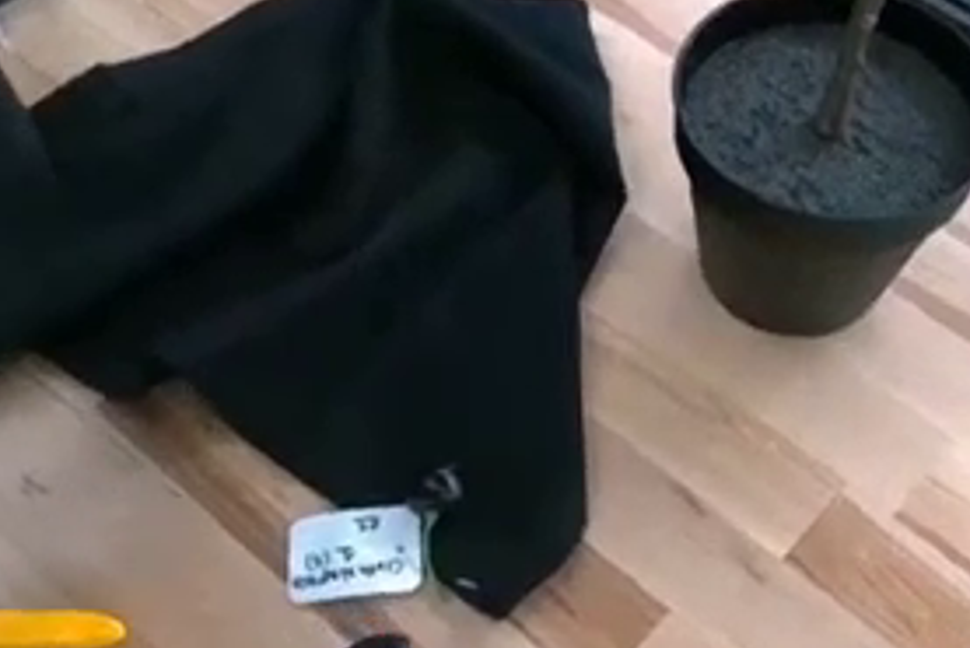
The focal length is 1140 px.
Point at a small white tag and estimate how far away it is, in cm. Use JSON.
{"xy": [351, 548], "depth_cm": 43.1}
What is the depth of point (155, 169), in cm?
48.4
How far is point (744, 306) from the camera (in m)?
0.47
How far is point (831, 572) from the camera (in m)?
0.44
